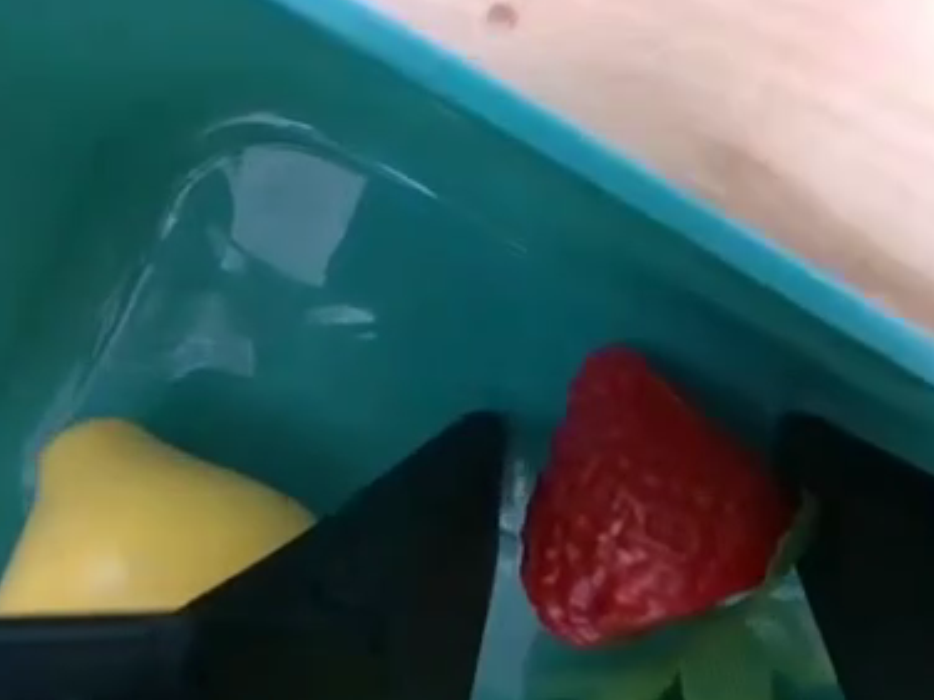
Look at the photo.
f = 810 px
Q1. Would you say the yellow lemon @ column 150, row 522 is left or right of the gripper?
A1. left

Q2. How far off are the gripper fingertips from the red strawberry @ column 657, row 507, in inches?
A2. 0.9 in

